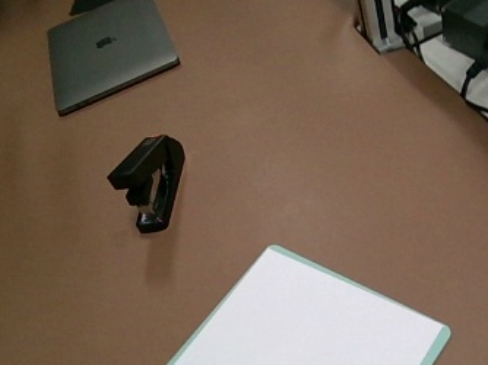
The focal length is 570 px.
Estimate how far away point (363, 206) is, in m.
0.628
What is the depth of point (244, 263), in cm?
61.6
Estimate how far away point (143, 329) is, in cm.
59.2
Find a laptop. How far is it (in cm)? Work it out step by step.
Pixel: (117, 44)
Edge pixels: (52, 74), (164, 24)
Apparent span = √((164 − 52)² + (74 − 24)²) = 123 px
Real span ≈ 21.2 cm
Distance = focal length × real span / apparent span = 570 × 21.2 / 123 = 98.2 cm
